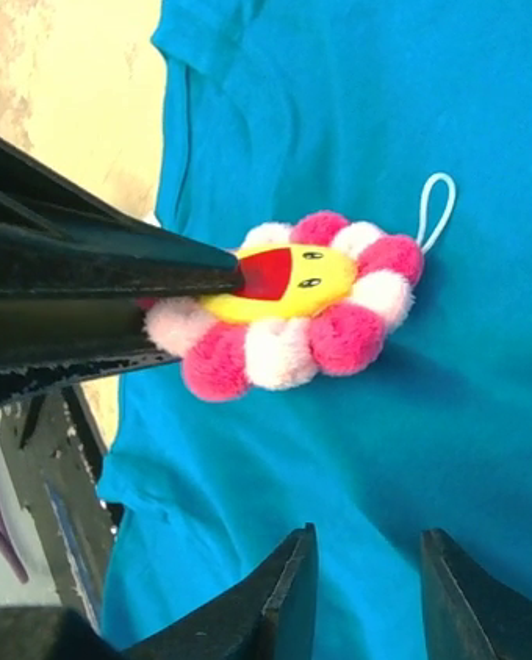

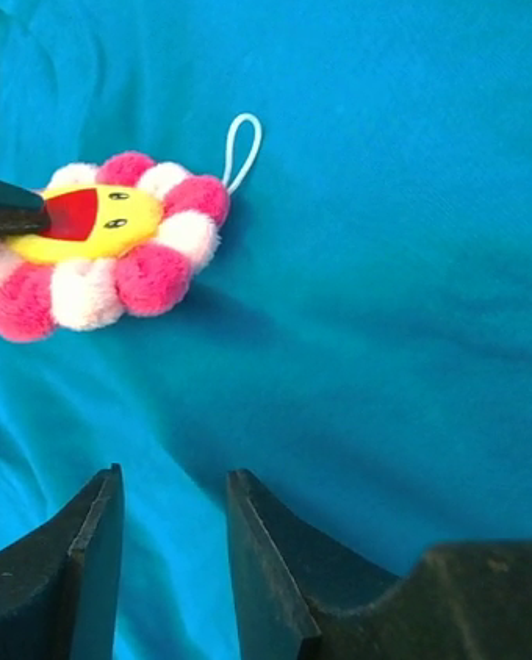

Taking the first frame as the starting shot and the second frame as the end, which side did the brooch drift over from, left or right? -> right
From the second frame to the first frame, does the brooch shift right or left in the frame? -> right
